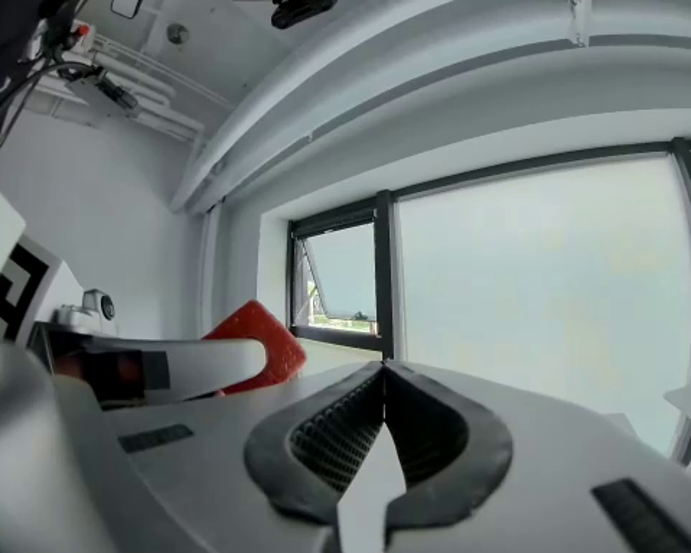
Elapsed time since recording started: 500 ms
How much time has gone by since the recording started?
500 ms have gone by since the recording started.
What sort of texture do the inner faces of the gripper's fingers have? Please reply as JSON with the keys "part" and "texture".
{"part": "inner faces of the gripper fingers", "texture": "small raised bumps in a grid-like pattern"}
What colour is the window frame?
The window frame is dark grey, almost black.
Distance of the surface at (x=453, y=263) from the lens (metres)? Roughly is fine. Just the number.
1.00
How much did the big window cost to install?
Can't tell from the photo.
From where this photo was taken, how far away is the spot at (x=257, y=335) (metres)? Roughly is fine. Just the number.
0.16
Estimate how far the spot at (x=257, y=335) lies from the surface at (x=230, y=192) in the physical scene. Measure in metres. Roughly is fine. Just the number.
2.03
